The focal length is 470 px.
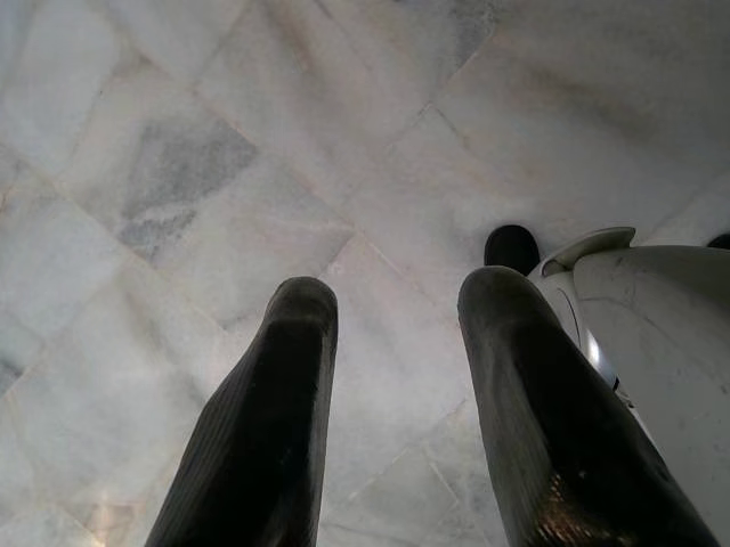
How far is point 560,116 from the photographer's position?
592mm

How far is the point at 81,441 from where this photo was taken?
2.528 ft

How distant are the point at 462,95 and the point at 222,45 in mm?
342

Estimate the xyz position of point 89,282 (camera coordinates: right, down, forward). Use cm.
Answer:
(-44.3, 1.5, 73.3)

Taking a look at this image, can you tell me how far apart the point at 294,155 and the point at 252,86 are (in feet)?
0.377

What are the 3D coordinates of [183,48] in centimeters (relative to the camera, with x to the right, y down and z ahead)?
(-26.7, -32.2, 66.4)

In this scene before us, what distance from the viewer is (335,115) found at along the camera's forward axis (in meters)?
0.635

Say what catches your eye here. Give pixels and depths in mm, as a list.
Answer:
- pale tiled floor (229, 171): 671 mm

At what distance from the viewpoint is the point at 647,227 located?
0.585 metres

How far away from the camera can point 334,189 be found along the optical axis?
0.644 m

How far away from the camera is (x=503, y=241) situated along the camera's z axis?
58.7 centimetres

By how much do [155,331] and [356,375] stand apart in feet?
1.074

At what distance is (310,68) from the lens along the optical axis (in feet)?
2.080

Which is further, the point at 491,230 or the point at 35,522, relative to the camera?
the point at 35,522

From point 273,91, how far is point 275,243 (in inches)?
8.32

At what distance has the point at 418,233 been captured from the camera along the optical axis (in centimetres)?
63.0
